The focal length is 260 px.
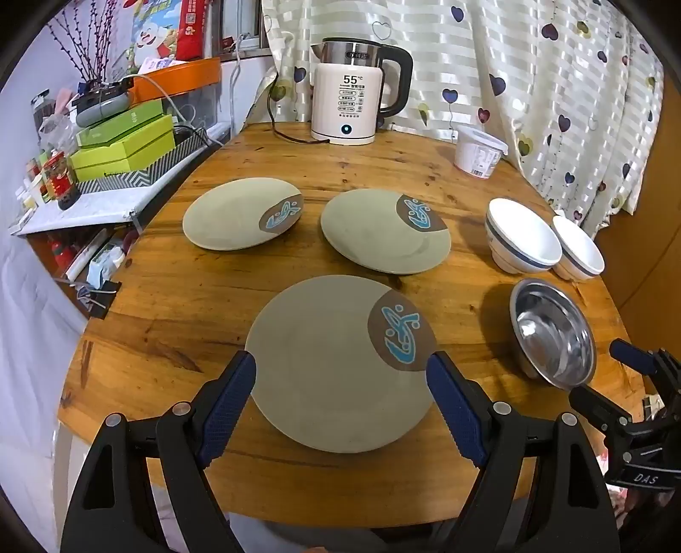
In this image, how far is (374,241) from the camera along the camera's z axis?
282 millimetres

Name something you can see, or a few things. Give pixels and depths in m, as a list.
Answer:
- round wooden table (178, 306): 0.217 m
- white electric kettle (347, 102): 0.420 m
- white plastic tub (478, 151): 0.415 m

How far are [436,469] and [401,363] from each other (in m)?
0.09

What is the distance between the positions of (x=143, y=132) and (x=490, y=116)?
88.5 centimetres

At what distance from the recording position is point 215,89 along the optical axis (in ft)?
1.73

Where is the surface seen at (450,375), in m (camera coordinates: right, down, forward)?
(0.042, 0.034, 0.088)

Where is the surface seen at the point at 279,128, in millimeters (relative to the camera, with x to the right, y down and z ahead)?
(-148, -395, 562)

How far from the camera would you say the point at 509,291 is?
0.26 metres

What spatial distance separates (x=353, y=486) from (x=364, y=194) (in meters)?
0.32

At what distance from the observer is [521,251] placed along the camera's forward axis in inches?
8.77

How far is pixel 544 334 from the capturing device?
0.721 feet

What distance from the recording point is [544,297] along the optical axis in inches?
8.79

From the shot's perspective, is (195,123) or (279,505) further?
(195,123)

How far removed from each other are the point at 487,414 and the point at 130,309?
30.0 centimetres

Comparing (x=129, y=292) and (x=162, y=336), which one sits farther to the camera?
(x=129, y=292)

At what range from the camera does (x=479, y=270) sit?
0.913ft

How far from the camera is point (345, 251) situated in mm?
253

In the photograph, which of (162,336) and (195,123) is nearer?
(162,336)
